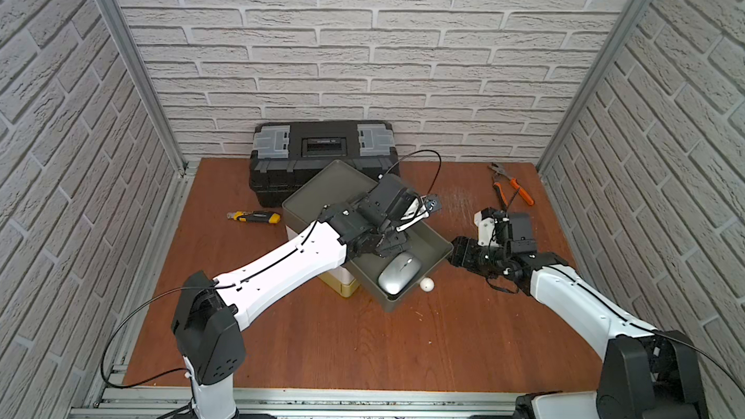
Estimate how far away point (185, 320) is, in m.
0.478
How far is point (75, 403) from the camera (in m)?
0.794
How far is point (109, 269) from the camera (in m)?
0.900
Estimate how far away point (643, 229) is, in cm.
84.9
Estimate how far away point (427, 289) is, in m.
0.782
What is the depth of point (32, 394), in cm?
67.9
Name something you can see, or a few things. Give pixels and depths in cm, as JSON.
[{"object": "yellow black utility knife", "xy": [241, 216], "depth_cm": 108.5}, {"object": "orange handled pliers", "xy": [497, 174], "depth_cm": 120.7}]
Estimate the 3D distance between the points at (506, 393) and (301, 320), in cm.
47.7
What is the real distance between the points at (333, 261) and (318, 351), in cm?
41.4
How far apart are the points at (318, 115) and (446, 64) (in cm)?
38.2
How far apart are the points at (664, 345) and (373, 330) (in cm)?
55.5
